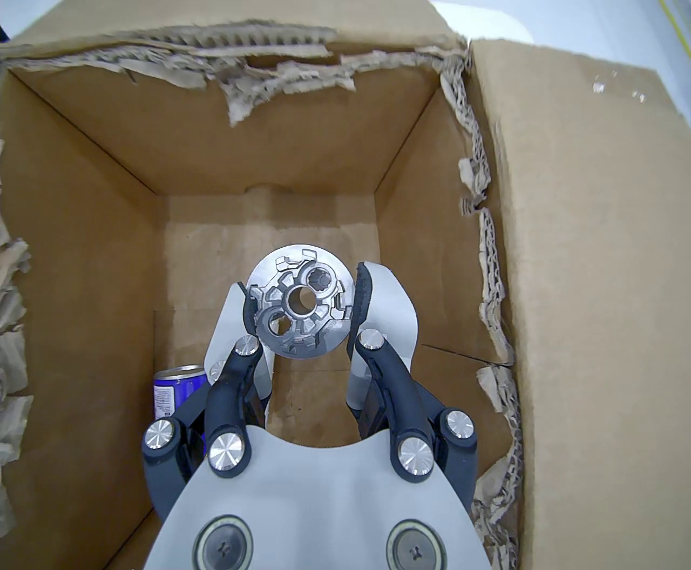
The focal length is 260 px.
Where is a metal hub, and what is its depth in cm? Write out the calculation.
Pixel: (291, 272)
Opposite edges: (292, 245), (315, 357)
Apparent size = √((315 − 292)² + (357 − 245)²) = 114 px
Actual size ≈ 5.2 cm
Depth = focal length × actual size ÷ apparent size = 260 × 5.2 ÷ 114 = 11.9 cm
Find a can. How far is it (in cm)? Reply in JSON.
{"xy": [174, 385], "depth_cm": 19.4}
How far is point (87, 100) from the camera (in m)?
0.133
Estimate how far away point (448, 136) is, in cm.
12.4
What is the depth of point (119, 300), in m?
0.201
